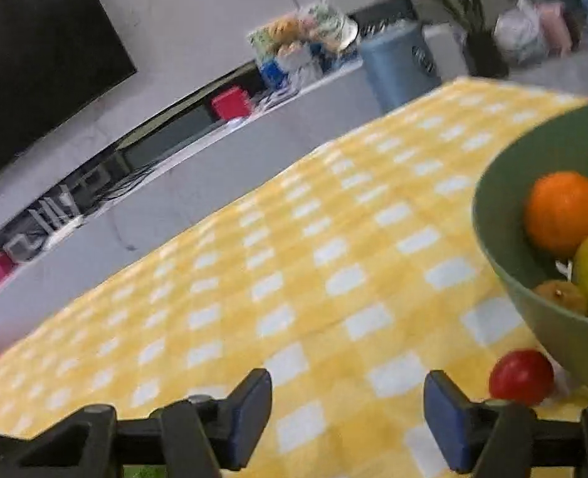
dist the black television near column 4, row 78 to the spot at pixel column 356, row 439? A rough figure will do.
About 2.0m apart.
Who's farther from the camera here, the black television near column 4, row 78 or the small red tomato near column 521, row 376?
The black television, by depth.
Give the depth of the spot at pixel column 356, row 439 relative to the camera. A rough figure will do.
About 0.2m.
